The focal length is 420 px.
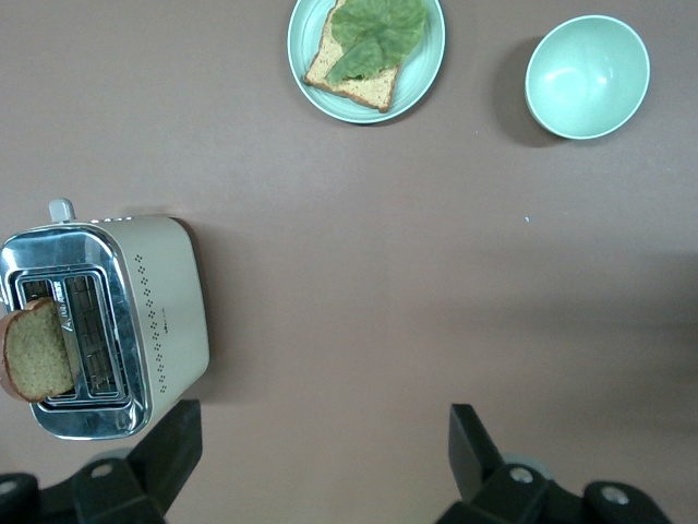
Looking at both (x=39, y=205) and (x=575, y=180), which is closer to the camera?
(x=575, y=180)

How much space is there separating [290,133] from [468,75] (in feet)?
0.805

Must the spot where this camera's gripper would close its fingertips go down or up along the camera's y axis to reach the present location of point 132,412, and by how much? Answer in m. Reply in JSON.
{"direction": "down", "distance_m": 0.104}

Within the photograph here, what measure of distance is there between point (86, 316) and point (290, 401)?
1.006 ft

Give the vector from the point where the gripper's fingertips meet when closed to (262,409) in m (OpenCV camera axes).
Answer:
(-0.129, 0.158, 0.486)

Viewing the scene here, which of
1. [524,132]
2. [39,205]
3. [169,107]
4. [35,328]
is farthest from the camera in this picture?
[39,205]

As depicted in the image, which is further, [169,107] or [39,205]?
[39,205]

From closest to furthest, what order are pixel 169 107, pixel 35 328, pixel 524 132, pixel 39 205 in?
pixel 35 328 → pixel 524 132 → pixel 169 107 → pixel 39 205

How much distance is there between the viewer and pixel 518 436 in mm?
613

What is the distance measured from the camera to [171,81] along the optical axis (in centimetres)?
58.3

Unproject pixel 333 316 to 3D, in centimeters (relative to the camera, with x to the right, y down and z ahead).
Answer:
(-2.8, 7.1, 61.4)

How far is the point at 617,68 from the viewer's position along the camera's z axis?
507 millimetres

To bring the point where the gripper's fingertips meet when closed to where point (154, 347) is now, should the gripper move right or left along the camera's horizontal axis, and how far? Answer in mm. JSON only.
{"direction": "left", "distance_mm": 218}

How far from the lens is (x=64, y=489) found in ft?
0.339

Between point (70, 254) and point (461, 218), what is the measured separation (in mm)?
470

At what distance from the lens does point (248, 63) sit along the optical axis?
569 mm

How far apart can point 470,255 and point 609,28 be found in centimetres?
30.9

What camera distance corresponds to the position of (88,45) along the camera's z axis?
587 millimetres

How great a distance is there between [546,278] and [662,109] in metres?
0.251

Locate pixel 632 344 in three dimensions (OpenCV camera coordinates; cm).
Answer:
(38.3, 10.6, 57.4)

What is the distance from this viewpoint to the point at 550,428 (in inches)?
23.84

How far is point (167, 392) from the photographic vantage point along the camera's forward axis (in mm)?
513

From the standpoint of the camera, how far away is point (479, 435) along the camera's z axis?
0.126 m

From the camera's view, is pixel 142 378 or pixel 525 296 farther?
pixel 525 296

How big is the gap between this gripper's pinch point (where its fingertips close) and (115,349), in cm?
39.4

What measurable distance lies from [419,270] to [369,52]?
0.286 meters

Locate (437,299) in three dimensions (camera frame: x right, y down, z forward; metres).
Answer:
(0.120, 0.046, 0.593)
